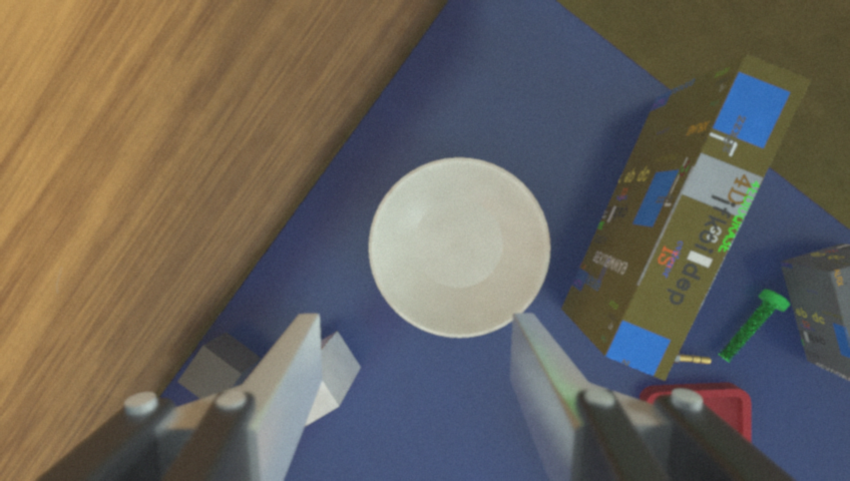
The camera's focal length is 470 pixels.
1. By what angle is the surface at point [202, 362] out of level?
0°
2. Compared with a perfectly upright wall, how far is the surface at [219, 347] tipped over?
0°
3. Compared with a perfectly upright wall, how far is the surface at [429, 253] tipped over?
90°
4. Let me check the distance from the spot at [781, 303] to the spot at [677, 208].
20.3 cm
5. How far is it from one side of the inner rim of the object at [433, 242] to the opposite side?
15.2 cm
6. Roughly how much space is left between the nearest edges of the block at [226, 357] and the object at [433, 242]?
15.4 cm
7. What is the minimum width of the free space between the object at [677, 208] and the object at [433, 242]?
3.7 cm
